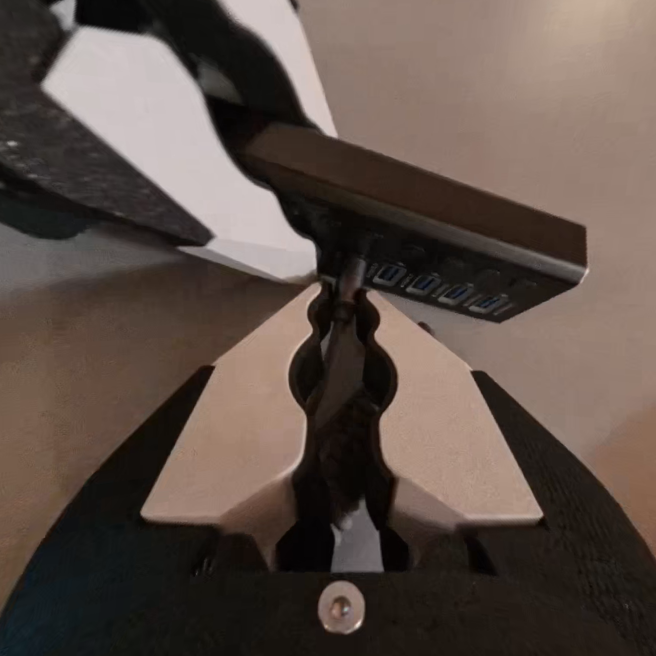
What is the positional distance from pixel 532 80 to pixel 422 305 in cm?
15.1

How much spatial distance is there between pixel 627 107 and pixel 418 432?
0.259m

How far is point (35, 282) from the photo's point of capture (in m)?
0.140

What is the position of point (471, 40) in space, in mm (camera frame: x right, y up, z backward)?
(78, 153, -211)

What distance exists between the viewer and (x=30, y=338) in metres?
0.135

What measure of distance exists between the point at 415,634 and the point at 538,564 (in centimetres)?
2.2

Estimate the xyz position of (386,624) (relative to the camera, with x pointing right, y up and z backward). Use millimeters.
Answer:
(7, -36, -48)

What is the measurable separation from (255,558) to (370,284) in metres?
0.112

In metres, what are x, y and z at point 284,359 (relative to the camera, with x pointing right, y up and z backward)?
(-0.010, -0.008, -0.099)

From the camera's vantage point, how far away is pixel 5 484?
0.124 m

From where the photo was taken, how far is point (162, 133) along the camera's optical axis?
0.264ft

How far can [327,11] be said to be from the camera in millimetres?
195

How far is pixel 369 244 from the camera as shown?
0.130 m

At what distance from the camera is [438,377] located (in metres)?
0.092

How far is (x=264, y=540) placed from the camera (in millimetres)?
72

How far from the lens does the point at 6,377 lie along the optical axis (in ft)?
0.429
